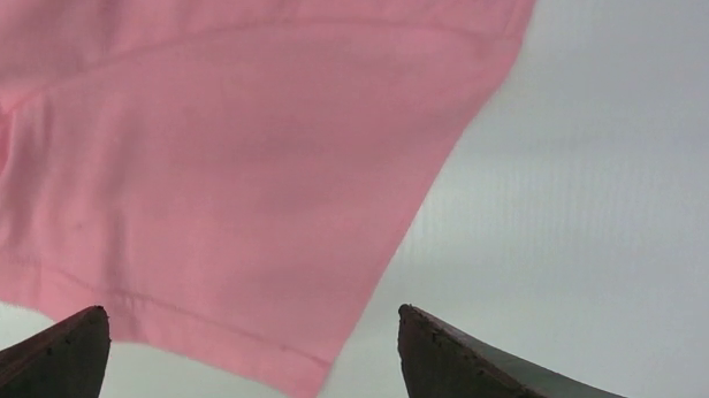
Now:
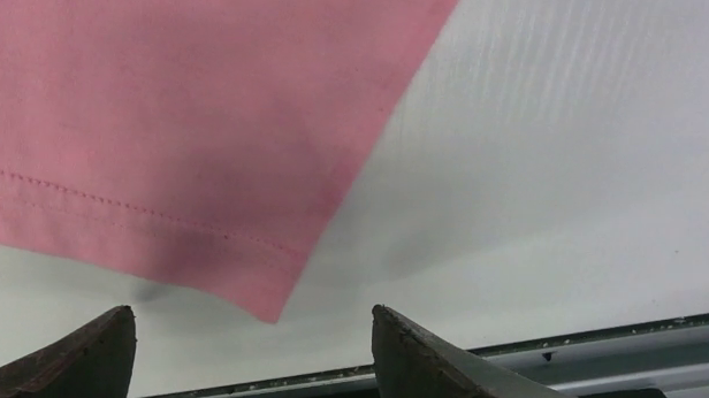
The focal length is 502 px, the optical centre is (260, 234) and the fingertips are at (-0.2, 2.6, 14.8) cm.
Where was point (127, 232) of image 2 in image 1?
[224, 343]
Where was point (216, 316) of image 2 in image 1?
out of view
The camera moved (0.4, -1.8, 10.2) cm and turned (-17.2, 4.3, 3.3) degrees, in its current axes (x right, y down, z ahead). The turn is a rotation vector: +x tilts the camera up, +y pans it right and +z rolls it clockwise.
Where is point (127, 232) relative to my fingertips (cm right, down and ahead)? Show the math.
Same point in image 1: (224, 343)
Lens distortion: small
Without the rotation = (224, 343) rotated by (17.2, -4.3, -3.3) degrees = (189, 194)
Parallax in x = 189 − 127 = 62 px
Pixels from centre = 189 − 260 = -71 px
Depth = (focal length × move right − pixels from centre × move ahead) ÷ parallax = (502 × 0.4 − (-71) × 10.2) ÷ 62 = (200.8 − (-724.2)) ÷ 62 = 925 ÷ 62 = 14.9 cm
Right of the camera = (x − centre x) × depth ÷ focal length = (127 − 260) × 14.9 ÷ 502 = -3.9 cm
Down from the camera = (y − centre y) × depth ÷ focal length = (232 − 234) × 14.9 ÷ 502 = -0.1 cm
Offset = (right, down, depth) − fingertips = (-3.9, -0.1, 14.9) − (-0.2, 2.6, 14.8) = (-3.7, -2.7, 0.1) cm
Between the fingers? no
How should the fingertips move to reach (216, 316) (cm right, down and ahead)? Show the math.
Same point in image 1: out of view, so can't triangulate
Depth ≈ 16.5 cm
Right of the camera = (x − centre x) × depth ÷ focal length = (216 − 260) × 16.5 ÷ 502 = -1.4 cm
Down from the camera = (y − centre y) × depth ÷ focal length = (316 − 234) × 16.5 ÷ 502 = 2.7 cm
Offset = (right, down, depth) − fingertips = (-1.4, 2.7, 16.5) − (-0.2, 2.6, 14.8) = (-1.2, 0.1, 1.7) cm
Between the fingers? maybe
